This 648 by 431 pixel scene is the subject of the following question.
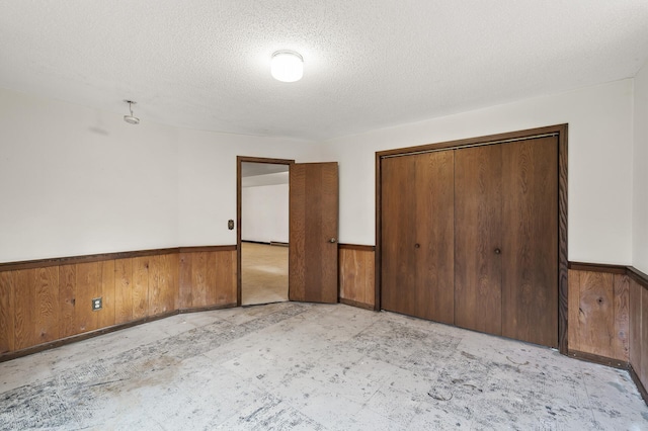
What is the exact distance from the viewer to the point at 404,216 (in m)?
3.54

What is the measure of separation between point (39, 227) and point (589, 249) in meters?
4.89

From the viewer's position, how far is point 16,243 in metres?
2.55

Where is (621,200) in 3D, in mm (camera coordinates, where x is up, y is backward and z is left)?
(120, -2379, -2423)

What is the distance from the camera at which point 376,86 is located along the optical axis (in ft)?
8.17

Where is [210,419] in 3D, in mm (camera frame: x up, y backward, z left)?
(-1239, -1772, 692)

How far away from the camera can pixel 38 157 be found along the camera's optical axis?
2670 mm

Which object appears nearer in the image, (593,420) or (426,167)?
(593,420)

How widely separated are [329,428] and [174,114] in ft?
10.7

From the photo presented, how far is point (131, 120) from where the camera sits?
2814 millimetres

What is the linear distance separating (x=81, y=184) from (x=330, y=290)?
10.1 ft

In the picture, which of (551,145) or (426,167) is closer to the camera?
(551,145)

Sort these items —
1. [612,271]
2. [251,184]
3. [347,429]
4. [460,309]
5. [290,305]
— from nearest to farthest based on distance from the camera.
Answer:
[347,429] → [612,271] → [460,309] → [290,305] → [251,184]

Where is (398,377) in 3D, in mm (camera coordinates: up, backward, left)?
(-1231, -2211, -564)

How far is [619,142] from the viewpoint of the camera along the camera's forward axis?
7.80ft

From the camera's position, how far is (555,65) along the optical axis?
214cm

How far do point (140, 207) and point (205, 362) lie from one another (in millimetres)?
1969

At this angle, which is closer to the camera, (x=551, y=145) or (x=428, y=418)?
(x=428, y=418)

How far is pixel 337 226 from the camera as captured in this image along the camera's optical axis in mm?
4113

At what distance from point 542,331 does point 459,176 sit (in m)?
1.66

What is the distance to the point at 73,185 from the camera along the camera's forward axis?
288cm

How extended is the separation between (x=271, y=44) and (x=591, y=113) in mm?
2685

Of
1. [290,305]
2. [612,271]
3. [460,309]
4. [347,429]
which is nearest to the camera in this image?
[347,429]
